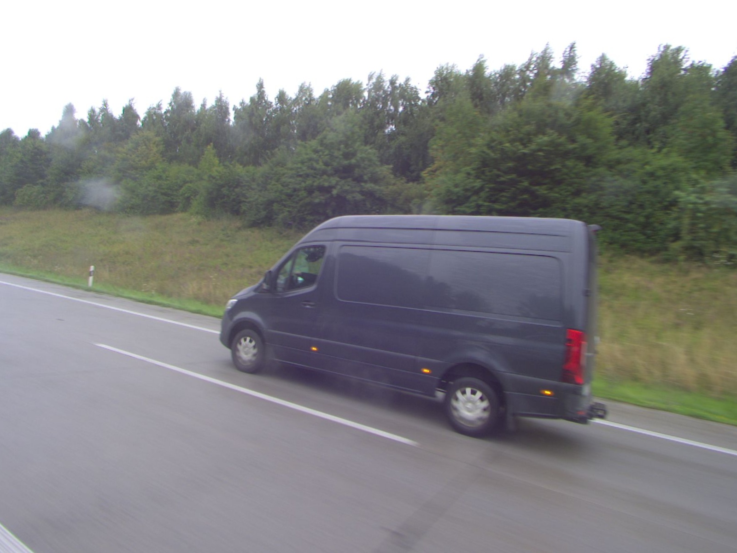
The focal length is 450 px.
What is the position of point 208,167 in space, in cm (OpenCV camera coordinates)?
(-1413, -920, 3982)

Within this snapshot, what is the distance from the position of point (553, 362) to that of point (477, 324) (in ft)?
3.03

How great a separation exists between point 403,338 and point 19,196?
60877mm

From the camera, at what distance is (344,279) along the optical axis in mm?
6910

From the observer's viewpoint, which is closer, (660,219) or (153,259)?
(660,219)

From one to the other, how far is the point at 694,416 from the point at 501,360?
6.48 metres

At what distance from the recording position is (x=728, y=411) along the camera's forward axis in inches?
382

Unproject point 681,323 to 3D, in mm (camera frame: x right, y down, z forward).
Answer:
(9588, 1408, 14414)

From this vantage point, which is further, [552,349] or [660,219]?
[660,219]

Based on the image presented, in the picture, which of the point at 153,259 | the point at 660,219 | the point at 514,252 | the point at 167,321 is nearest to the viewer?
the point at 514,252

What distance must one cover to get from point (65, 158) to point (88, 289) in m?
39.4

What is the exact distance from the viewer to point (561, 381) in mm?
4992

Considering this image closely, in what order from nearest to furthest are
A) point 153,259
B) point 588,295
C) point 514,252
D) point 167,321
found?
point 588,295
point 514,252
point 167,321
point 153,259

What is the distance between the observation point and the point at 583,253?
513 cm

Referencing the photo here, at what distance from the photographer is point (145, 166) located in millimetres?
43086

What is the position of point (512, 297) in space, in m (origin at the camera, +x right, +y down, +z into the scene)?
(1.68, 0.24, 5.38)

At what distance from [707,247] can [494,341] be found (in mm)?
17298

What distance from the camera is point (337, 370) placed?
6.33 metres

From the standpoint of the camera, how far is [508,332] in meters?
5.36

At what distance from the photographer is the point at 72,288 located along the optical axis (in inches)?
789

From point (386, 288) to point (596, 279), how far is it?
98.7 inches

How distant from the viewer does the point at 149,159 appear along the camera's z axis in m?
43.9
